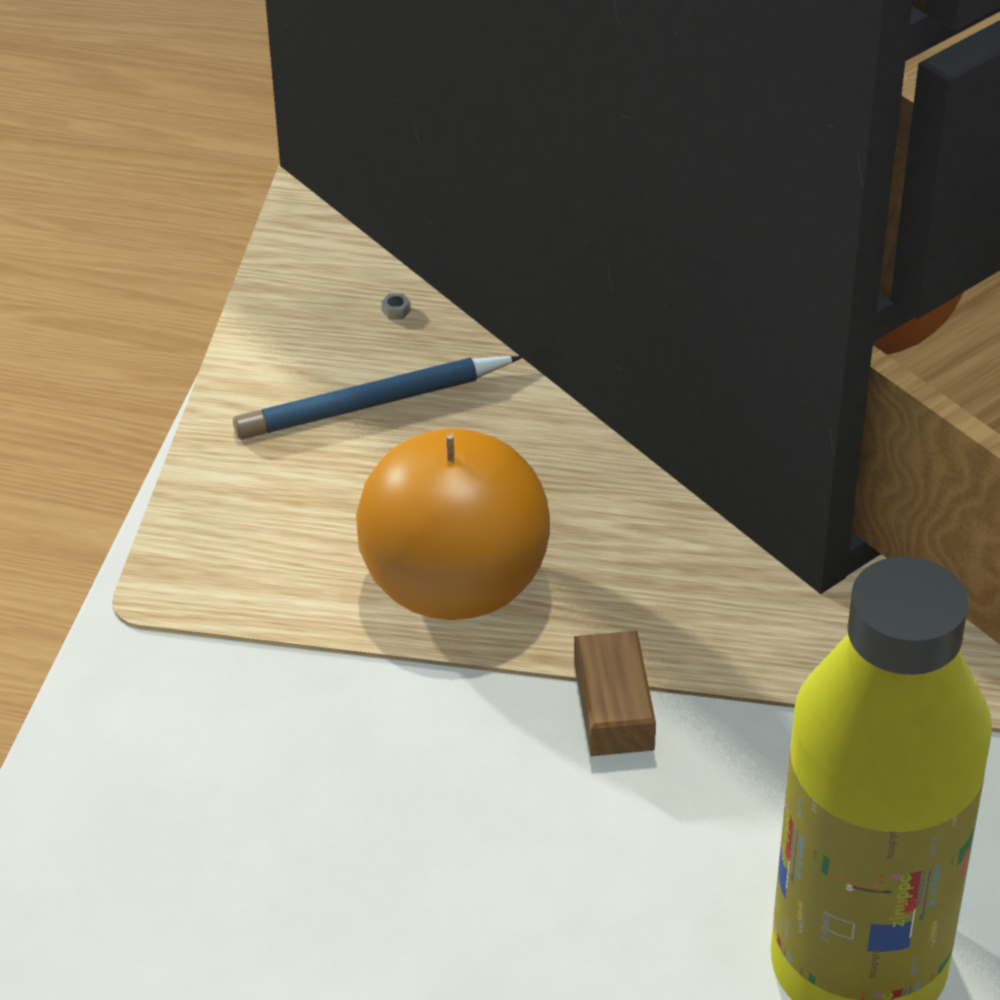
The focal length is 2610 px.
Question: Tell me if the pen at column 366, row 395 is nearer to the camera than 130 cm. True or false?
Answer: true

Question: Compute the norm of the vector from the nut at column 393, row 302 to the block at column 614, row 693. [centimeters]
Answer: approximately 22.7 cm

Question: Given the nut at column 393, row 302 and the bottle at column 882, row 795, return the one closer to the camera.
Answer: the bottle

